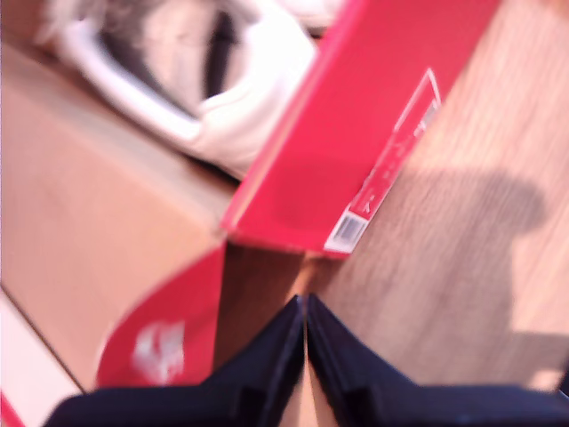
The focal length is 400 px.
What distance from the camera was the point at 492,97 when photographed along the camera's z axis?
0.660 ft

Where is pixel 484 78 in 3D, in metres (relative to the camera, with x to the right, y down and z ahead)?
(0.095, -0.072, 0.204)

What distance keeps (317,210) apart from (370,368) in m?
0.083

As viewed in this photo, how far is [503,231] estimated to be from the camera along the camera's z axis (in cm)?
19.1

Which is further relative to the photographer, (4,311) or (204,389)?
(4,311)

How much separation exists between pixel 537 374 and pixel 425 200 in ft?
0.302

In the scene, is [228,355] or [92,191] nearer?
[92,191]

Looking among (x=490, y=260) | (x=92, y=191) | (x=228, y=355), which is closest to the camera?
(x=92, y=191)

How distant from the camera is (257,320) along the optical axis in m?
0.239

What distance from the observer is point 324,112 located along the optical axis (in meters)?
0.128

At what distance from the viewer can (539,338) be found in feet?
0.583

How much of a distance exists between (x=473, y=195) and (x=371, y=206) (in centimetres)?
4.9

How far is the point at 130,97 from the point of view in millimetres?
180

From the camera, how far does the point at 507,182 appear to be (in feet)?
0.633

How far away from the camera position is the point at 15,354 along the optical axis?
0.937 ft

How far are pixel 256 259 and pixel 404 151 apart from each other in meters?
0.107

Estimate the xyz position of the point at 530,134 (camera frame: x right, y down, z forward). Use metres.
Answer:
(0.112, -0.041, 0.192)
